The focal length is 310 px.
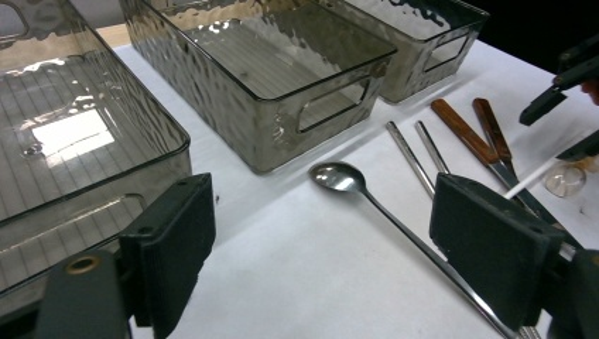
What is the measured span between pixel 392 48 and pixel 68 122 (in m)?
0.291

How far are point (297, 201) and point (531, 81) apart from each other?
405 millimetres

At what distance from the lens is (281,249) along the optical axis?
21.2 centimetres

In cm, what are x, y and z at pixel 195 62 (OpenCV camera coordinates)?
(-8.3, -8.6, 24.6)

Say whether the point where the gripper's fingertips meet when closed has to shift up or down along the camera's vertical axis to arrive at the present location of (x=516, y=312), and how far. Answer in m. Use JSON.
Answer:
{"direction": "down", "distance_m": 0.026}

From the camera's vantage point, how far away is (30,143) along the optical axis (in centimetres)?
24.3

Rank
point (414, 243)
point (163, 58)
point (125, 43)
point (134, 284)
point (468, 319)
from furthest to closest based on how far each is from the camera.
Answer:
point (125, 43) → point (163, 58) → point (414, 243) → point (468, 319) → point (134, 284)

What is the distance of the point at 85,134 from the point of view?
25.6cm

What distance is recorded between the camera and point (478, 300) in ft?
0.662

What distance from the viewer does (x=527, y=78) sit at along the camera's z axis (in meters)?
0.428

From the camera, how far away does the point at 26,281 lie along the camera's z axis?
148mm

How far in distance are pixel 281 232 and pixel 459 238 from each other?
5.93 inches

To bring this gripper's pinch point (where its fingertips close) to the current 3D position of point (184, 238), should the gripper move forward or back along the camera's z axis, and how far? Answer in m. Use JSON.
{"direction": "back", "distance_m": 0.037}

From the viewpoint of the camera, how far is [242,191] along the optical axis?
24.1cm

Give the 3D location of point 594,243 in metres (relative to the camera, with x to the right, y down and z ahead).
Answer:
(0.244, 0.062, 0.251)

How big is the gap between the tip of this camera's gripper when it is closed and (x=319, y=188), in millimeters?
141

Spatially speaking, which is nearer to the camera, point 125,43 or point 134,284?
point 134,284

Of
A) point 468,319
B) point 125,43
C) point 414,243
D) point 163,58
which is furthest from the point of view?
point 125,43

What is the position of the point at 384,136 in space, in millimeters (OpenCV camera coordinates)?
(88, -33, 309)

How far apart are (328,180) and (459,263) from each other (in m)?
0.169

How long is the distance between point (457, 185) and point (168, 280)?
7.8 cm

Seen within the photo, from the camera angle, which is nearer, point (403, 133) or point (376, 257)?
point (376, 257)

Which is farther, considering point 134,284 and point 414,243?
point 414,243

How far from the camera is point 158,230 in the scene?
65mm

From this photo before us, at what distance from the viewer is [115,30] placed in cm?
37.7

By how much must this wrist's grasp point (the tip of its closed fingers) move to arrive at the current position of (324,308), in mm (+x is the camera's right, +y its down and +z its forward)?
(6, 80, 77)

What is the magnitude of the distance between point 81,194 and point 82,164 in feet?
0.404
